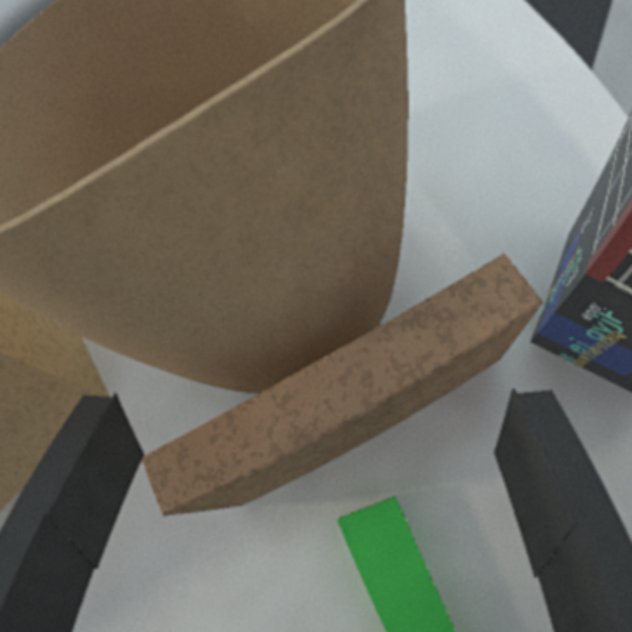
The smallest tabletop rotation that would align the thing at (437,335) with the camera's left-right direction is 27 deg.
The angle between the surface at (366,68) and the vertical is 0 deg.
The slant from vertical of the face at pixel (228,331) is 2 deg.
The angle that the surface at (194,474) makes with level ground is 0 deg.
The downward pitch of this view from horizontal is 65 deg.
